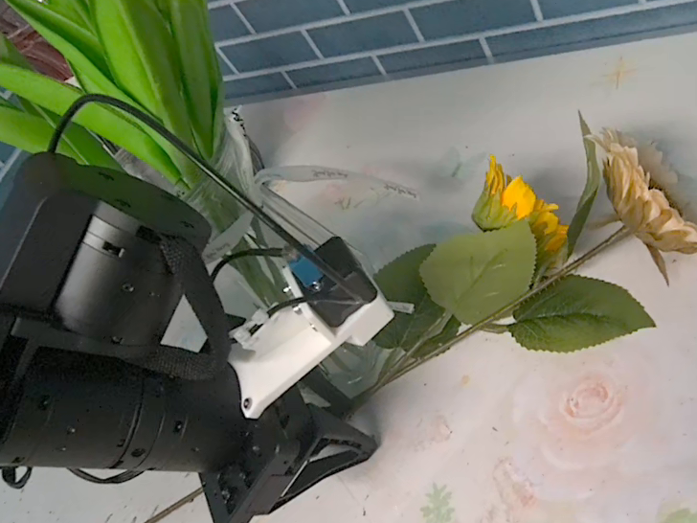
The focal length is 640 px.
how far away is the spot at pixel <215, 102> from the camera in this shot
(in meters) around 0.354 meters
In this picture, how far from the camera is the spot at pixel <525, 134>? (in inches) around 20.5 inches
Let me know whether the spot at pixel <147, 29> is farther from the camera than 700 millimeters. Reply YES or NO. NO
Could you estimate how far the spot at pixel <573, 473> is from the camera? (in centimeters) around 34.8 centimeters
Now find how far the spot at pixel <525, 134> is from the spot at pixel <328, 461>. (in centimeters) around 29.4 centimeters
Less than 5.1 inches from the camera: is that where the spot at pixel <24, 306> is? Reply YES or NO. NO
